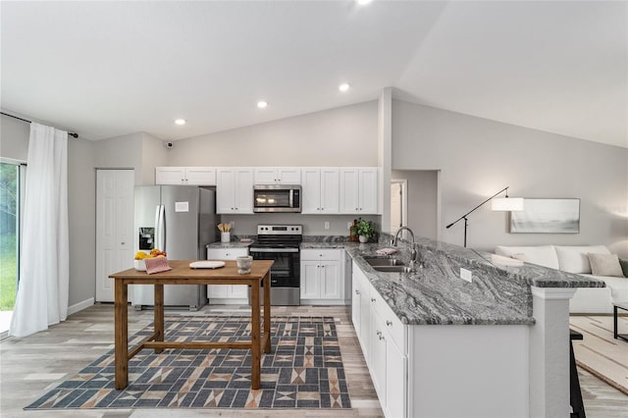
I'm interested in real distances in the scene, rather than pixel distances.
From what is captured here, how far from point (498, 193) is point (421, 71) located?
2624 mm

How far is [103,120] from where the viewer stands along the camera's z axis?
386 cm

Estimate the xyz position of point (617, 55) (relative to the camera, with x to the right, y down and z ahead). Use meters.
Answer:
(2.96, -1.50, 2.92)

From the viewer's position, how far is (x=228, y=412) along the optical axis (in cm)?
210

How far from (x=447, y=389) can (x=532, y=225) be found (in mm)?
4726

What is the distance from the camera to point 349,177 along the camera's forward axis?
475cm

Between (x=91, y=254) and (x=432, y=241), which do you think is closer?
(x=432, y=241)

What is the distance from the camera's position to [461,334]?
1509mm

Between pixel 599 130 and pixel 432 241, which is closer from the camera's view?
pixel 432 241

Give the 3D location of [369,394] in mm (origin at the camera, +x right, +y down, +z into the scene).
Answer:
(425, 1425, 2289)

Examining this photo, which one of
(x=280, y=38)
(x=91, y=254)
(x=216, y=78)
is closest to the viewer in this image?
(x=280, y=38)

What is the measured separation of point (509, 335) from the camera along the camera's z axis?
1506mm

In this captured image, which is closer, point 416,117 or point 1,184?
point 1,184

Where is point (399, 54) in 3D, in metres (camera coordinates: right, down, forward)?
(1.02, -1.83, 3.54)

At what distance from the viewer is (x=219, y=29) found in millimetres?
2461

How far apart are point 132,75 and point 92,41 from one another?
595 millimetres

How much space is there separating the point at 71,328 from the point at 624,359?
590 centimetres

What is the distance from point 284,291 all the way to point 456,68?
3.79 meters

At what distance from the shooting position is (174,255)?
421 centimetres

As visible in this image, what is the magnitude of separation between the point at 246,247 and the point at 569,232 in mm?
5357

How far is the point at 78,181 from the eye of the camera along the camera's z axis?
423cm

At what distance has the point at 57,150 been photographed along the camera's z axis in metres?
3.73

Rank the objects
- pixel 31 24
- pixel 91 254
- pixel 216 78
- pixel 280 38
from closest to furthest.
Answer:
pixel 31 24
pixel 280 38
pixel 216 78
pixel 91 254
